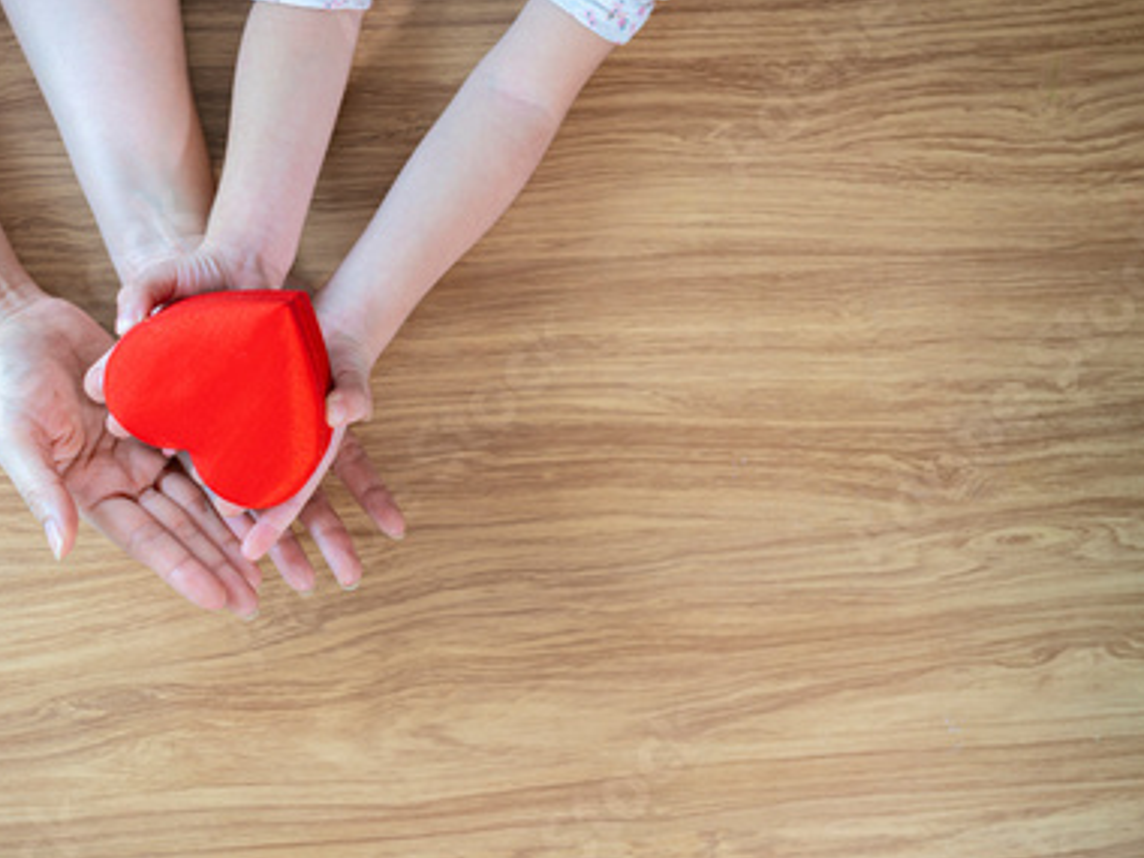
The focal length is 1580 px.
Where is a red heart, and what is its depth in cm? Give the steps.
Location: (230, 389)
Opposite edges: (127, 332), (326, 447)
Apparent span = √((326 − 127)² + (447 − 332)²) = 230 px
Real span ≈ 10.0 cm
Depth = focal length × real span / apparent span = 1580 × 10.0 / 230 = 68.7 cm
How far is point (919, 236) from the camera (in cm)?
83.8
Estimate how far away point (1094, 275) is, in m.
0.841
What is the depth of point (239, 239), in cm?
75.2
